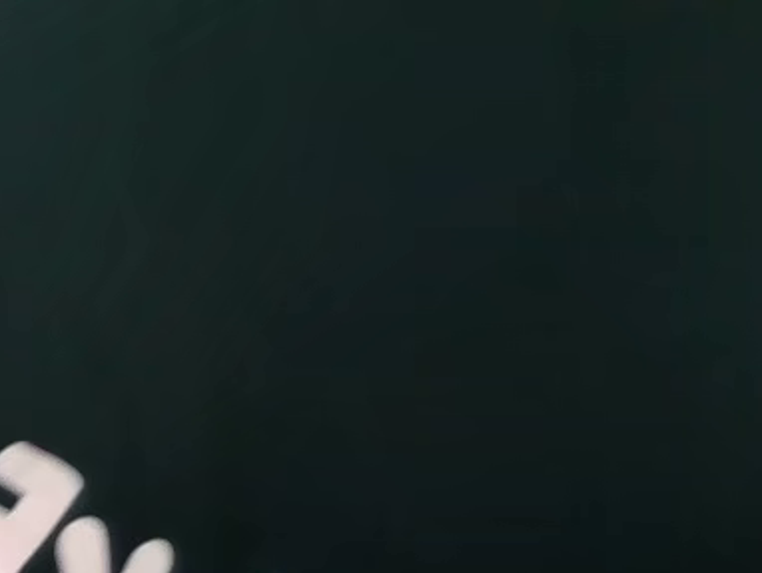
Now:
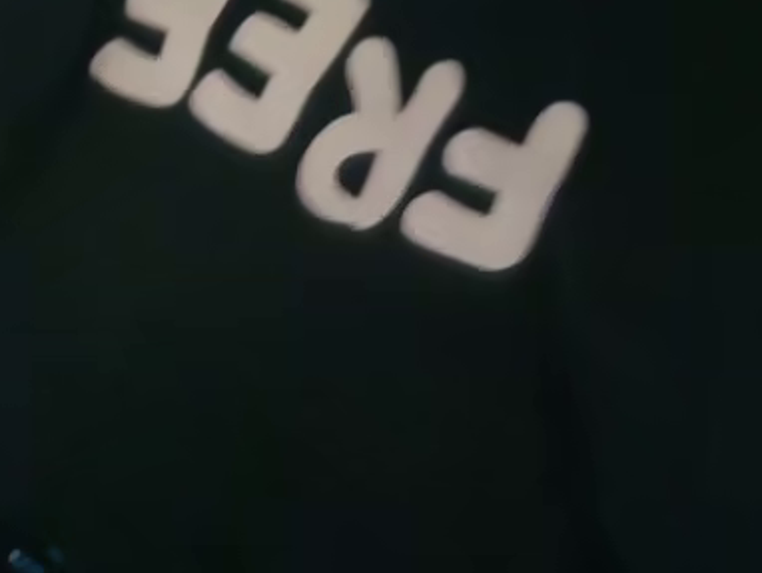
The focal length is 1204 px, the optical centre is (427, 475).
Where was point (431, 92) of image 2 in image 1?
[141, 570]
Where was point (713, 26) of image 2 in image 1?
[401, 509]
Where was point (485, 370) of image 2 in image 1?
out of view
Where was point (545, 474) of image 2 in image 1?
out of view
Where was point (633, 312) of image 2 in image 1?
out of view
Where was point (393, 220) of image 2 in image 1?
out of view
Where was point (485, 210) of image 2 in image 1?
out of view
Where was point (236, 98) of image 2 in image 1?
out of view
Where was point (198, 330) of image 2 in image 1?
out of view
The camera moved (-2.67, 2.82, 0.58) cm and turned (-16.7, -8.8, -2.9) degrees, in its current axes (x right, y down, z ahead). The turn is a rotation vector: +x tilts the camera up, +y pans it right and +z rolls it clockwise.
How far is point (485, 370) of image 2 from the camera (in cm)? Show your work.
Match in image 1: out of view, so can't triangulate
Estimated depth: about 30.0 cm
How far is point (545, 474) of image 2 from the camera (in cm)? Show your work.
Match in image 1: out of view, so can't triangulate
Estimated depth: about 28.9 cm
